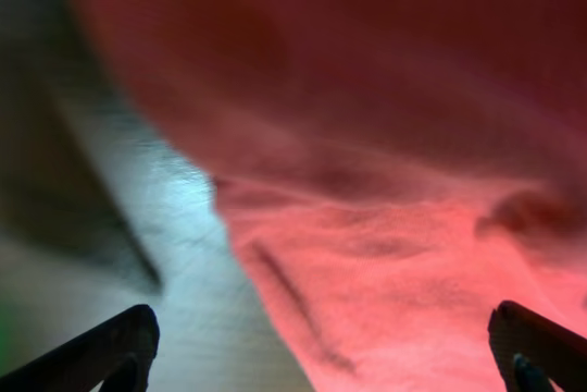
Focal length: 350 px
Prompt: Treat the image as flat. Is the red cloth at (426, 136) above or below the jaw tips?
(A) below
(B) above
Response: B

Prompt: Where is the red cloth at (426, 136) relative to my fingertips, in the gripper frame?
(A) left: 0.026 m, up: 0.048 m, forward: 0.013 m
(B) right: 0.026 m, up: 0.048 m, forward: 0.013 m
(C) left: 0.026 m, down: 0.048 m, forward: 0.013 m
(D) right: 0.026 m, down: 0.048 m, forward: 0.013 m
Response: B

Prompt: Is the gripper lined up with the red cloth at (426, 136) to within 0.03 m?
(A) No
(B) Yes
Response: A

